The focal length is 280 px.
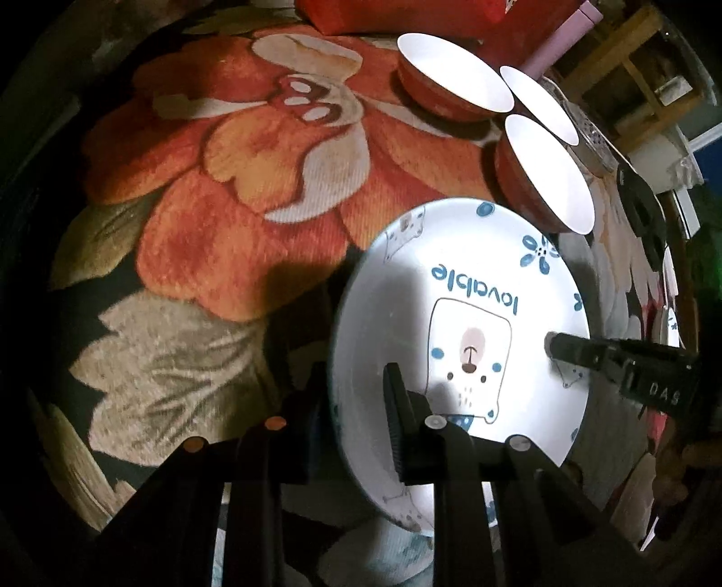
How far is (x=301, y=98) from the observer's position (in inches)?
6.47

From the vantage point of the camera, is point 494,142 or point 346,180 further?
point 494,142

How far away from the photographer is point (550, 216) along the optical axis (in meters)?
0.15

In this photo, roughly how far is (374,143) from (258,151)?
0.08 m

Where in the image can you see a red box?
[397,14]

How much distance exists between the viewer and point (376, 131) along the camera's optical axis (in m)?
0.17

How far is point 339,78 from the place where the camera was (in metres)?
0.18

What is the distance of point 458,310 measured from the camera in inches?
6.09

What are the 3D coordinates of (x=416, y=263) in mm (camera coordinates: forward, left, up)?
(144, -30, 20)

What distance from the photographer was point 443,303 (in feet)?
0.50

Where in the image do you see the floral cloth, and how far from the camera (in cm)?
(253, 190), 14.3 cm

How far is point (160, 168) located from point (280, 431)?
6.67 inches

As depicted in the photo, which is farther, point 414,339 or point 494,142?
point 494,142

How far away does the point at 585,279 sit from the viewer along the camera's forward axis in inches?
8.50

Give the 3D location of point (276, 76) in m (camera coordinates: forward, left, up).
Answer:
(0.163, 0.068, 0.183)

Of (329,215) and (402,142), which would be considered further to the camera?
(402,142)

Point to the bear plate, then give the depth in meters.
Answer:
(469, 289), 0.158 meters

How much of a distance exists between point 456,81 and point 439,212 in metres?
0.17

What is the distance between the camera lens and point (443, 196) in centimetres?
17.8

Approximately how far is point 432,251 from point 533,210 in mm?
90
